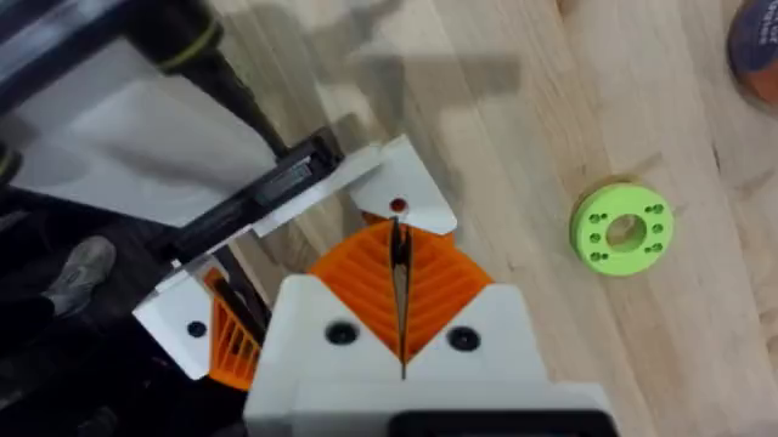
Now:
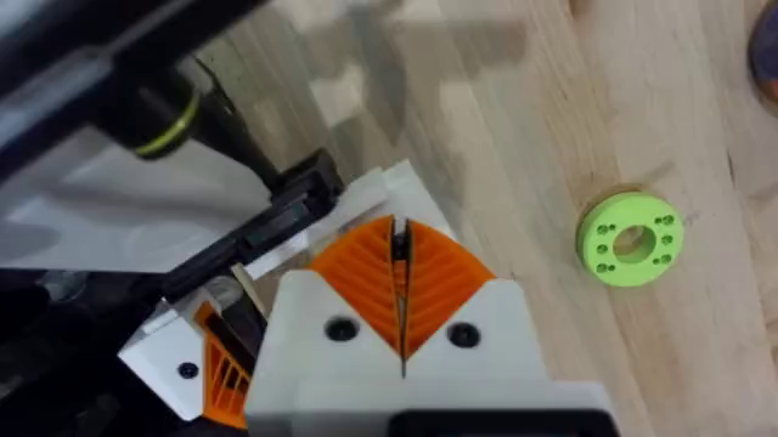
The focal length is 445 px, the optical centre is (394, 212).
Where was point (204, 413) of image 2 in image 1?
[210, 373]
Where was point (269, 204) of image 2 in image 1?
[274, 165]
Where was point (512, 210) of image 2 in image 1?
[507, 201]
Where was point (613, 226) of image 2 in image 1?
[605, 215]
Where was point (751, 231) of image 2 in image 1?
[740, 221]
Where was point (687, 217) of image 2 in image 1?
[677, 208]
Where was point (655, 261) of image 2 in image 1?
[647, 250]
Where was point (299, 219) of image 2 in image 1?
[303, 179]
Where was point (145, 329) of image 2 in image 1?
[158, 288]
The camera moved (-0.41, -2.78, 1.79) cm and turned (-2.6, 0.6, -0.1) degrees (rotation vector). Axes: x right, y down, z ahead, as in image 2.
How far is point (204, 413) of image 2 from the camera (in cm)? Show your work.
Same point in image 1: (210, 373)
Lens distortion: small
With the camera's turn undone = (210, 373) rotated by (2.6, -0.6, 0.1) degrees = (207, 351)
Shift in y = 351 - 413 = -62 px
Pixels from centre = 351 - 212 = 139 px
Depth = (focal length · move down - pixels from centre · move ahead) / shift = (445 · (-2.78) - 139 · 1.79) / (-62) = (-1237.1 - 248.81) / (-62) = -1485.91 / (-62) = 24.0 cm
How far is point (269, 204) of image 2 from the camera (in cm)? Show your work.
Same point in image 1: (274, 165)
Lens distortion: small
With the camera's turn undone = (274, 165) rotated by (2.6, -0.6, 0.1) degrees = (268, 144)
Shift in y = 144 - 204 = -60 px
Pixels from centre = 144 - 212 = -68 px
Depth = (focal length · move down - pixels from centre · move ahead) / shift = (445 · (-2.78) - (-68) · 1.79) / (-60) = (-1237.1 - (-121.72)) / (-60) = -1115.38 / (-60) = 18.6 cm
